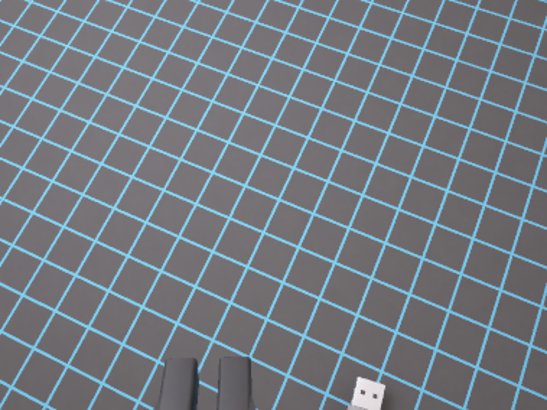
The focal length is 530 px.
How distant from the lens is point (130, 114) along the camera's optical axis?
0.937 feet

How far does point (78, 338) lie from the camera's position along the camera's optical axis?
24.7 centimetres

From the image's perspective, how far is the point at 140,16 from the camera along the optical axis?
12.09 inches

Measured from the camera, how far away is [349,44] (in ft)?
0.968

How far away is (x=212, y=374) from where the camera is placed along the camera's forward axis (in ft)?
0.786

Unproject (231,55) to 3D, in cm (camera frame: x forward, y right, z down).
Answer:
(29.6, -2.4, -8.4)

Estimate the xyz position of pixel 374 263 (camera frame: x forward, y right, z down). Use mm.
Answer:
(253, 48, 28)

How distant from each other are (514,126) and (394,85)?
6.5cm

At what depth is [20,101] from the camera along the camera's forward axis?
29.1cm

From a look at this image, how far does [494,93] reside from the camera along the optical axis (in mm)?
281

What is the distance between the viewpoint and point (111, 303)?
0.827ft

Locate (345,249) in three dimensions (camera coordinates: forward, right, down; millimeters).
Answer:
(256, 35, 21)

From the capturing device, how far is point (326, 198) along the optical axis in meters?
0.265

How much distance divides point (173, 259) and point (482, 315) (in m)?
0.147
